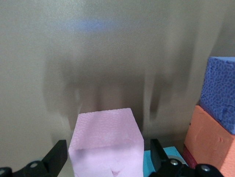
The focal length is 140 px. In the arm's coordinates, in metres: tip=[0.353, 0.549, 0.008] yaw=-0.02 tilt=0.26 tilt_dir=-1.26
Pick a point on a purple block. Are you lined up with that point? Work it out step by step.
Purple block: at (220, 92)
Where the gripper would land: (108, 133)
Error right in the image ≈ 0.113 m
Error up in the image ≈ 0.060 m
Image right, in the arm's axes = (cos(yaw), sin(yaw)) = (cos(-0.02), sin(-0.02)) = (1.000, -0.020)
Image up, in the arm's axes = (-sin(yaw), cos(yaw)) = (0.020, 1.000)
Move = error right × image right + error up × image up = 0.113 × (1.000, -0.020) + 0.060 × (0.020, 1.000) = (0.114, 0.058) m
New position = tip + move = (0.353, 0.549) + (0.114, 0.058) = (0.467, 0.607) m
Length of the move = √(0.114² + 0.058²) = 0.128 m
Lined up (within 0.02 m)? 0.128 ≥ 0.02, so no
